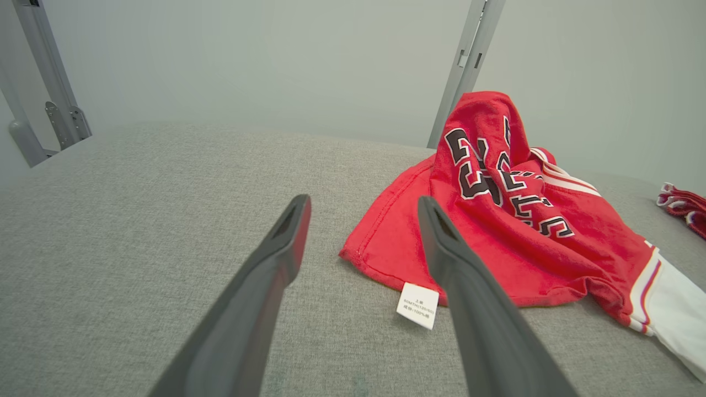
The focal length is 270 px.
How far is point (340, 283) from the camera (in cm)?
20.7
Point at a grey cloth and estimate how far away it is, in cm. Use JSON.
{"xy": [138, 216], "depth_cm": 23.4}
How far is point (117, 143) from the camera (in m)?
0.346
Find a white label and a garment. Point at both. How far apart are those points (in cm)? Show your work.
White label: at (417, 304), depth ≈ 18.7 cm
Garment: at (557, 247), depth ≈ 23.6 cm
Gap across the image ≈ 14.2 cm
Depth gap = 23.6 - 18.7 = 4.9 cm
Straight-line distance = sqrt(gap across the image^2 + depth gap^2) = sqrt(14.2^2 + 4.9^2) = 15.0 cm
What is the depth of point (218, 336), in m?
0.058
